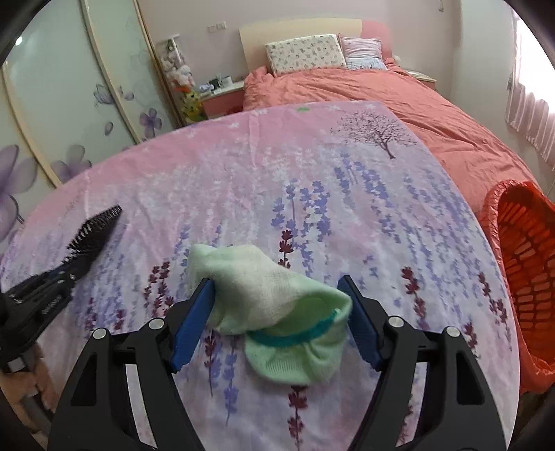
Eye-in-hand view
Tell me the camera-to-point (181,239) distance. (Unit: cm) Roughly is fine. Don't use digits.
seventeen centimetres
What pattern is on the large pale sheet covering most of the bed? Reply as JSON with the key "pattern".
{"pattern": "floral, with small flowers, leaves and butterflies"}
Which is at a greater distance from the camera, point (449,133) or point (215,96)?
point (215,96)
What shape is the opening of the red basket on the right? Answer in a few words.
Rounded, with a curved rim
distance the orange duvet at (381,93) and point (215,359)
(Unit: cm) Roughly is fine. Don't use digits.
one hundred forty-four centimetres
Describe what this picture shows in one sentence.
A gripper with black fingers is in front of a crumpled pale green cloth on a bed with a flowery sheet, with pillows at the far end, a red basket to the right and another gripper holding a dark item at the left.
